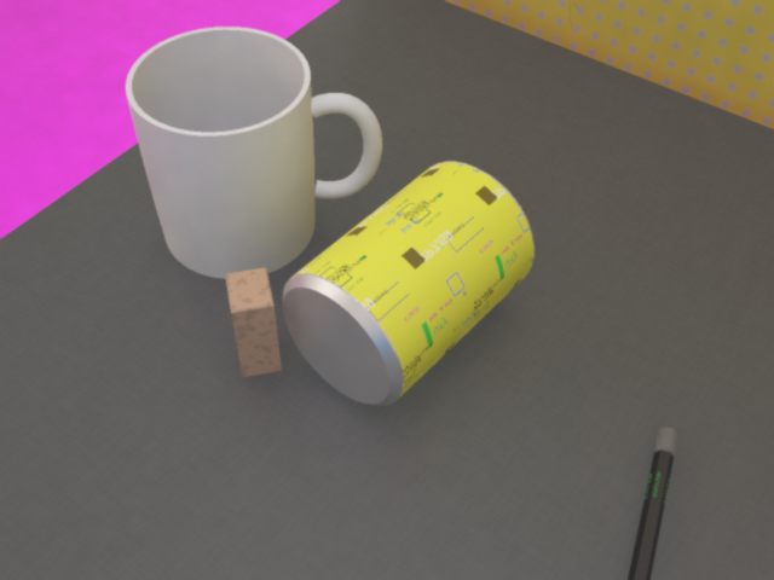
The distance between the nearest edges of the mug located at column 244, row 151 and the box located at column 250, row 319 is 4 cm.
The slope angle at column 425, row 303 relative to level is 49 degrees.
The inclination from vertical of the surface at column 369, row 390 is 0 degrees.
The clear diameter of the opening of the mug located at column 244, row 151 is 8 cm.
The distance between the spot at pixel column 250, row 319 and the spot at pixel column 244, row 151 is 8 cm.
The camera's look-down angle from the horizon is 48 degrees.
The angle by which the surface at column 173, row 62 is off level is 90 degrees.
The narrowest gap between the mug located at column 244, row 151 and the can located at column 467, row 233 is 3 cm.
